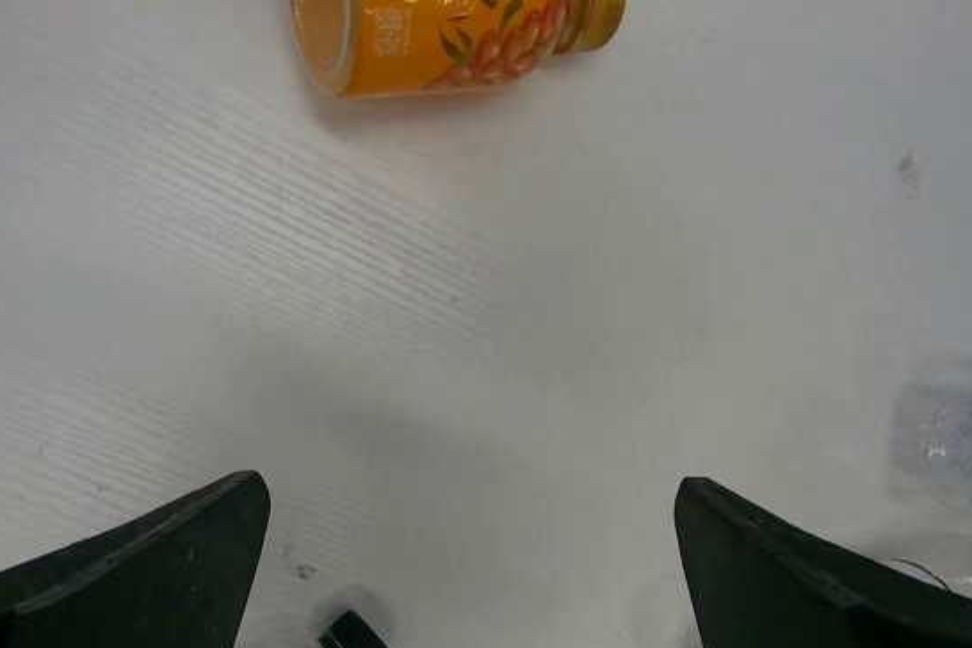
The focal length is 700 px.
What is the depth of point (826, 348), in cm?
35.2
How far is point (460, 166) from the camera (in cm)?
28.4
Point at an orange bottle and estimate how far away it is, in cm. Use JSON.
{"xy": [380, 32], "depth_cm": 20.8}
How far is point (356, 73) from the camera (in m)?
0.22
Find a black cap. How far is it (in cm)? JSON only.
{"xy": [351, 643], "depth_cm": 27.6}
